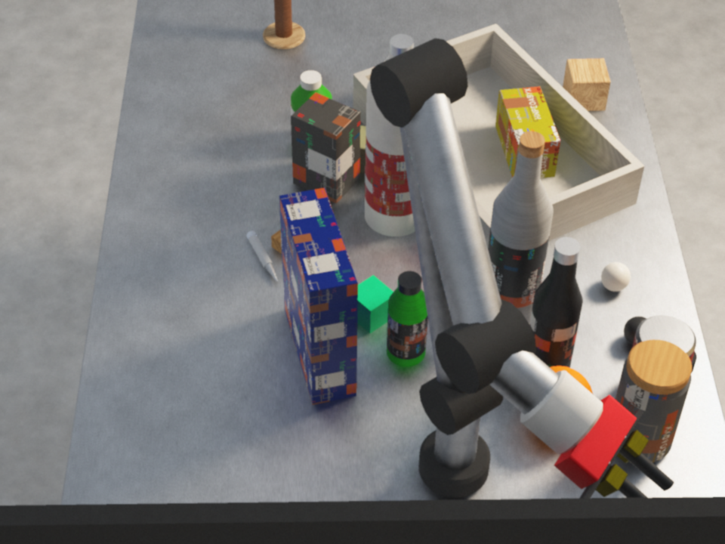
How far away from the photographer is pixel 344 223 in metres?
1.95

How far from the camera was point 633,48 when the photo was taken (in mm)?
3577

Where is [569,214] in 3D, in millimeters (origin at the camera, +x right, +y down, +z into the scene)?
(292, -81, 1915)

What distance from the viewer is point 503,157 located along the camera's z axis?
204.7cm

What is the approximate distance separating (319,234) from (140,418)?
0.33 meters

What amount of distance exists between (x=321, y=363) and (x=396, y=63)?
1.622 feet

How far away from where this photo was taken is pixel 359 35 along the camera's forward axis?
225.2cm

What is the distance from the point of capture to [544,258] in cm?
174.7

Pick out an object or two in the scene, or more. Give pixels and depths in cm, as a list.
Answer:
- marker (261, 253): 189.2 cm
- block (587, 82): 208.5 cm

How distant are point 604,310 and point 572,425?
60.1 centimetres

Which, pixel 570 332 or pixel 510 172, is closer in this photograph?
pixel 570 332

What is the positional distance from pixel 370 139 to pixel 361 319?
0.798 feet

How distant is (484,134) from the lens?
2083mm

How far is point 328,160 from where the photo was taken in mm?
1927

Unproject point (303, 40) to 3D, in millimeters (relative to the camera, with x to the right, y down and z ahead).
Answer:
(-97, -381, 2237)

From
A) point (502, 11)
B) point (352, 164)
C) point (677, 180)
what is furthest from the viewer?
point (677, 180)

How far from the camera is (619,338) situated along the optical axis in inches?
71.28

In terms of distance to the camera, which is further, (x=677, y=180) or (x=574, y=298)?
(x=677, y=180)
